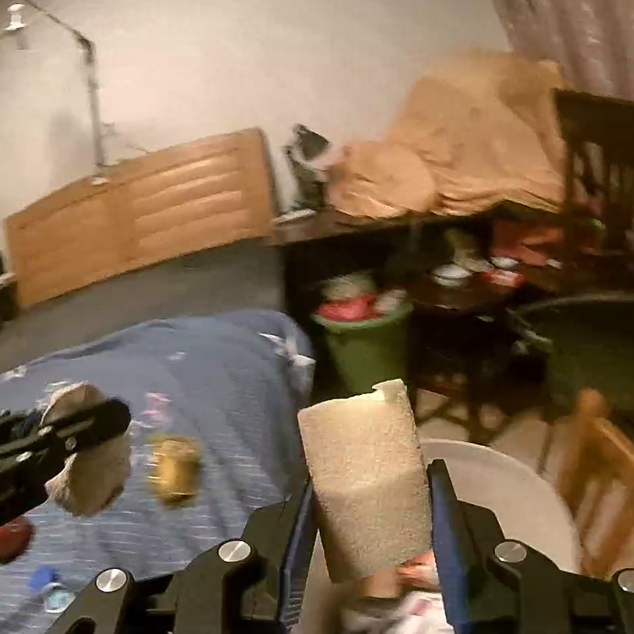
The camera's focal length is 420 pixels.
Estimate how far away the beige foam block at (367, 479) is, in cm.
12.1
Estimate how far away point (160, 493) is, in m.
0.410
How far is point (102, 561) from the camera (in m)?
0.311
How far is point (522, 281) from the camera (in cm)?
113.2
